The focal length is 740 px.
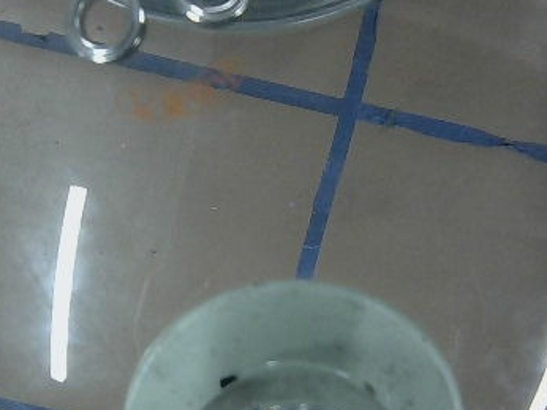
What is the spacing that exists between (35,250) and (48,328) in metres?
0.051

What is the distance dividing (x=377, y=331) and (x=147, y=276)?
12.30 inches

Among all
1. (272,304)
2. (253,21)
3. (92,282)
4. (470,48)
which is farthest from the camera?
(92,282)

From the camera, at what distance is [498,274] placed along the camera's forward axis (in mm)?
442

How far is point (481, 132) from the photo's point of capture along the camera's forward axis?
0.423 metres

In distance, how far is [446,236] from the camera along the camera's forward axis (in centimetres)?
43.7

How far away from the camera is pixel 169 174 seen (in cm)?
42.8

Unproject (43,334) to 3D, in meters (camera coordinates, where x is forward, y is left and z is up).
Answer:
(0.452, 0.145, -0.081)

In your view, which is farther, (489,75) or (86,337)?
(86,337)

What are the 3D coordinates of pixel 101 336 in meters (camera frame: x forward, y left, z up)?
(0.453, 0.108, -0.082)

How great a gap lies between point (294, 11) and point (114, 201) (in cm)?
19.5

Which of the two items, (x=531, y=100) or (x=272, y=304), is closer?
(x=272, y=304)

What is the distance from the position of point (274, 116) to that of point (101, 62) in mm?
100

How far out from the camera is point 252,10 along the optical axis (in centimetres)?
28.6

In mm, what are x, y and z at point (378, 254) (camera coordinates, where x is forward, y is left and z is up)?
(440, -62, -29)

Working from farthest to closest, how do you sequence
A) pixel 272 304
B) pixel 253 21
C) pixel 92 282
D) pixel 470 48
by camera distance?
pixel 92 282
pixel 470 48
pixel 253 21
pixel 272 304

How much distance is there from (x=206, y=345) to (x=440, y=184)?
0.308 m

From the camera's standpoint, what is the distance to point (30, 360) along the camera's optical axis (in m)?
0.457

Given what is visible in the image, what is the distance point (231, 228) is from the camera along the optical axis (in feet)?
1.430

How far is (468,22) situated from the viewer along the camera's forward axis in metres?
0.408

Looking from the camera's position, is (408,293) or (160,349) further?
(408,293)

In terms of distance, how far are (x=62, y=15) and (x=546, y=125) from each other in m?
0.275

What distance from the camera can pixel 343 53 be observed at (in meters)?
0.412
